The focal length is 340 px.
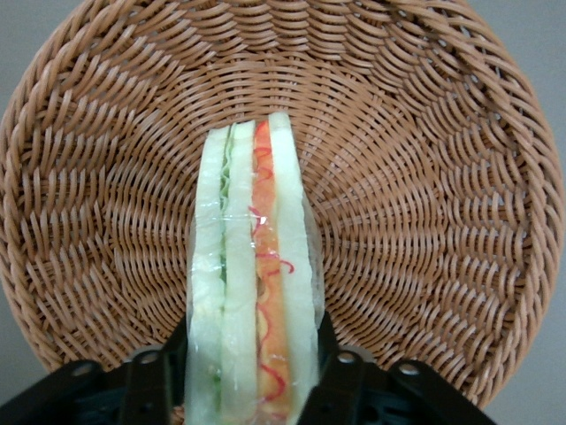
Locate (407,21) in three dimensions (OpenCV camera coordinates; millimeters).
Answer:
(55, -88, 154)

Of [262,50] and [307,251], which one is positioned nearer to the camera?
[307,251]

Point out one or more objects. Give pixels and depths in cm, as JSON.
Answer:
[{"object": "sandwich", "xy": [252, 283], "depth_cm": 13.2}, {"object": "basket", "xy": [424, 177], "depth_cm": 20.5}]

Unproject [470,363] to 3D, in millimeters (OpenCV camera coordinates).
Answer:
(104, 82, 191)

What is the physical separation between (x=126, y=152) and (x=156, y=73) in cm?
5.2

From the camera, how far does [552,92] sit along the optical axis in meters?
0.207

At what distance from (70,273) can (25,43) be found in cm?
14.4

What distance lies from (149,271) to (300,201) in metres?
0.130

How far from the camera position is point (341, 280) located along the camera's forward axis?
0.220 meters

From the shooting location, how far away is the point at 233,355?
122 millimetres

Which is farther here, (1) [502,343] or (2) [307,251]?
(1) [502,343]

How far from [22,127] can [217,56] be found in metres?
0.107

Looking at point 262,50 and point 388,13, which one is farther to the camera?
point 262,50

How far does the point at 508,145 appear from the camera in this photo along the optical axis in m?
0.163

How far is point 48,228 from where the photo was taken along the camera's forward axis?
0.641 feet

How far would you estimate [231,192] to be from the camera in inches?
5.88

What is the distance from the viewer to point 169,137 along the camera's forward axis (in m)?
0.209

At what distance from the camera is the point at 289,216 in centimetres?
14.4
